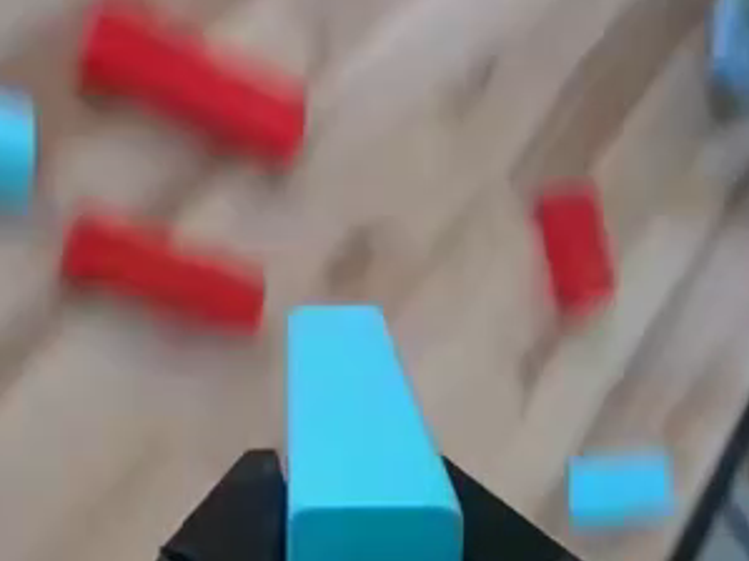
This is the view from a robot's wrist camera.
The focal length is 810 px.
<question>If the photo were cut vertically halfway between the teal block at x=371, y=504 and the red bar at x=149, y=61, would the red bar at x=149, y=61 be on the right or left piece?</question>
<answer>Left</answer>
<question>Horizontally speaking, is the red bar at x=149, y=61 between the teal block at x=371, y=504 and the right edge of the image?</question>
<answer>No</answer>
